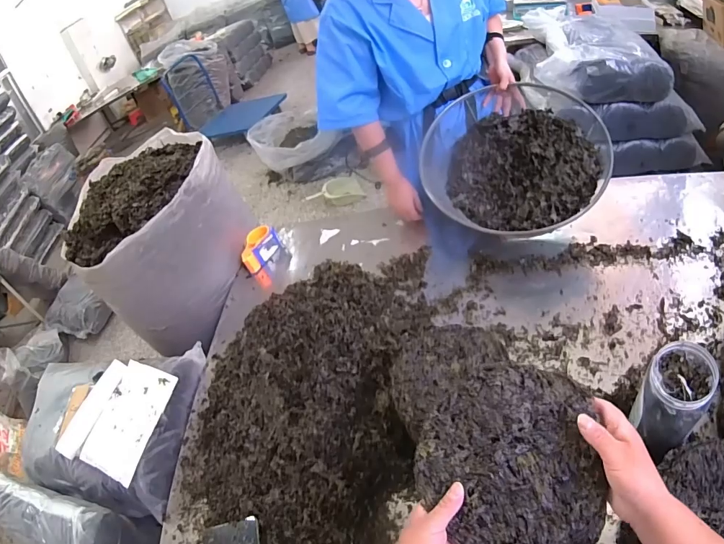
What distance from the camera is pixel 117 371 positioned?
3.420 feet

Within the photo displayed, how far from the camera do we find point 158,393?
97.1cm

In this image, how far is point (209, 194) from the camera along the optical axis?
1.162 metres

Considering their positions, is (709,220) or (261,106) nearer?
(709,220)

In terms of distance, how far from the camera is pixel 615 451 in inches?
12.74

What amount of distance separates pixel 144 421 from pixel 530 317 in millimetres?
928

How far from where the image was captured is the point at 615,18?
161.0 centimetres

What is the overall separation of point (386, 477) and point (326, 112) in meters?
0.798

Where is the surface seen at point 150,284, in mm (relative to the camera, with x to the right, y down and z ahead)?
(-602, 29, 1154)

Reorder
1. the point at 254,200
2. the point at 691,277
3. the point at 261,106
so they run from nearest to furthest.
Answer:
the point at 691,277
the point at 254,200
the point at 261,106

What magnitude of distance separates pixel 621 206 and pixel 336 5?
2.850ft

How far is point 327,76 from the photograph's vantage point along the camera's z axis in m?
0.958

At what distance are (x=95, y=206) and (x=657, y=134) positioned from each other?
206.7 cm

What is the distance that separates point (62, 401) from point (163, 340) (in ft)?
1.428

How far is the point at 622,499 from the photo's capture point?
30.8 cm

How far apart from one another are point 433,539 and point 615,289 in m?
0.738

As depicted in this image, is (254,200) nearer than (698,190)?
No

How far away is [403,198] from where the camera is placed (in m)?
1.160

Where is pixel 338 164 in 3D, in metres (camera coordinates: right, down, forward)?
(-0.155, -0.654, 2.670)

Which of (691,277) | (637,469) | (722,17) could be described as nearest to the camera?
(637,469)

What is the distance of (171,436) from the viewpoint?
98.2 cm

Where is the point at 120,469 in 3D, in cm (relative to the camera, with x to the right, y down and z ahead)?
(-58.7, 44.4, 85.3)
